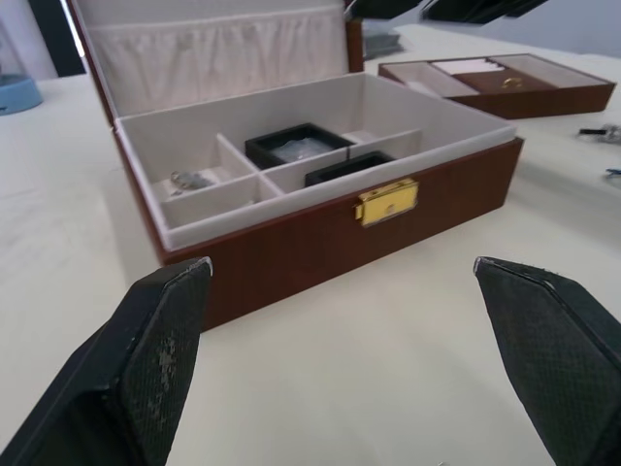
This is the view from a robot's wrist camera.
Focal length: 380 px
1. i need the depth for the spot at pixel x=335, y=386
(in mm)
It's roughly 162 millimeters from the lens.
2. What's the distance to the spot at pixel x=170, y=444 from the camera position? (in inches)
2.8 inches from the camera.
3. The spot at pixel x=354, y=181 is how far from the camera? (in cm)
It's 19.0 centimeters away.
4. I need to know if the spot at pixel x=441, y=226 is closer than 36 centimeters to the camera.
yes
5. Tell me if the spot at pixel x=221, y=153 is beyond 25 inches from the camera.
no
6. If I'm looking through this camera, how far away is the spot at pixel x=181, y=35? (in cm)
Maybe 28.9 centimeters.
